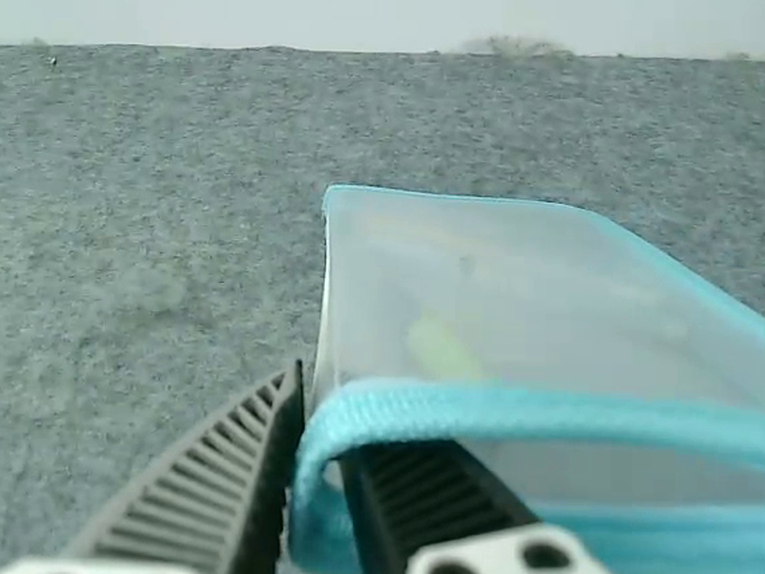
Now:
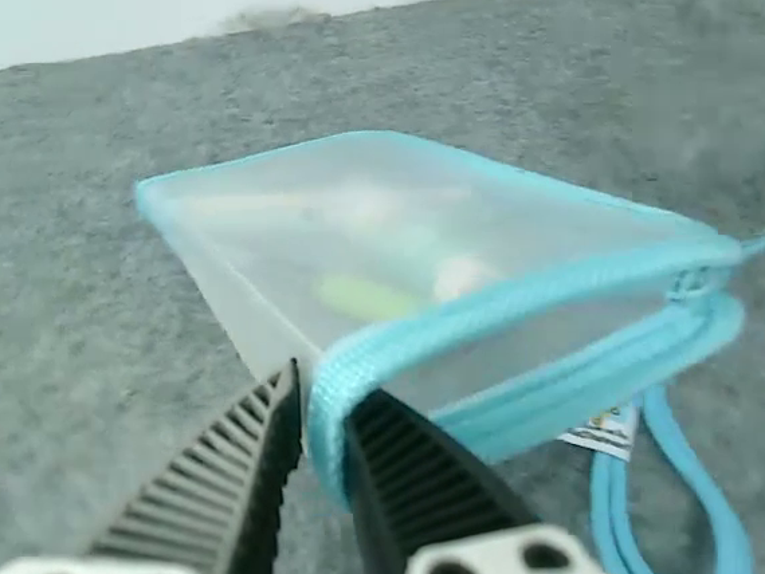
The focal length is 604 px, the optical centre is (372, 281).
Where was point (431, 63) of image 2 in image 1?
[674, 123]
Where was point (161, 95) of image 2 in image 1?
[398, 101]
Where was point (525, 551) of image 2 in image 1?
on the gripper
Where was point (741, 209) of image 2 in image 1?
out of view
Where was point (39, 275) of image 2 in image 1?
[269, 243]
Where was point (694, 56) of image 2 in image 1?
out of view
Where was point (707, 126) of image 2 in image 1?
out of view
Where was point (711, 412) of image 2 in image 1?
out of view
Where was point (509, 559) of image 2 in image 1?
on the gripper
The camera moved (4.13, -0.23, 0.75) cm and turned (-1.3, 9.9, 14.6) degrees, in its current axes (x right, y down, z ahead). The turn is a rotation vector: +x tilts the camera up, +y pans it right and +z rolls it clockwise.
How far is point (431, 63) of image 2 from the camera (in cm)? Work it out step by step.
Match in image 1: (674, 123)
Lens distortion: small
Without the rotation = (674, 123) rotated by (1.3, -9.9, -14.6) degrees = (508, 64)
Disparity in x = 508 - 431 = 77 px
Pixels from centre = 508 - 372 = 136 px
Depth = (focal length · move right - pixels from centre · move ahead) / disparity = (604 · 4.13 - 136 · 0.75) / 77 = (2494.52 - 102) / 77 = 2392.52 / 77 = 31.1 cm
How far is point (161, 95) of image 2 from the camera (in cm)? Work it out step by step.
Match in image 1: (398, 101)
Lens distortion: small
Without the rotation = (398, 101) rotated by (1.3, -9.9, -14.6) degrees = (245, 96)
Disparity in x = 245 - 161 = 84 px
Pixels from centre = 245 - 372 = -127 px
Depth = (focal length · move right - pixels from centre · move ahead) / disparity = (604 · 4.13 - (-127) · 0.75) / 84 = (2494.52 - (-95.25)) / 84 = 2589.77 / 84 = 30.8 cm
